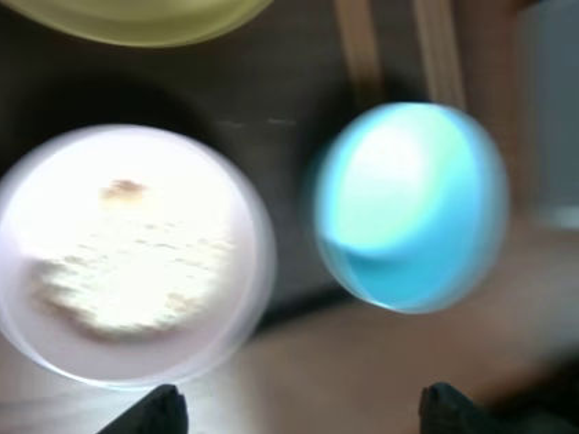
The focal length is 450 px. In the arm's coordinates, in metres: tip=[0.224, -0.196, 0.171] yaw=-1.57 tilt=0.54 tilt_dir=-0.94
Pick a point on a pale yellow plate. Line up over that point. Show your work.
Pale yellow plate: pixel (133, 22)
Going straight down, the gripper lands at: (162, 266)
Offset right in the picture: about -0.011 m
Offset up in the picture: about 0.125 m
Picture right, in the arm's axes = (cos(yaw), sin(yaw)) = (cos(-1.57), sin(-1.57)) = (0.001, -1.000)
Picture up, in the arm's axes = (-sin(yaw), cos(yaw)) = (1.000, 0.001)
Move = offset right * picture right + offset up * picture up = -0.011 * (0.001, -1.000) + 0.125 * (1.000, 0.001) = (0.125, 0.011) m
Target = tip + move = (0.224, -0.196) + (0.125, 0.011) = (0.349, -0.185) m
Distance to move = sqrt(0.125^2 + 0.011^2) = 0.125 m
Lined up already (within 0.02 m)? 0.125 >= 0.02, so no
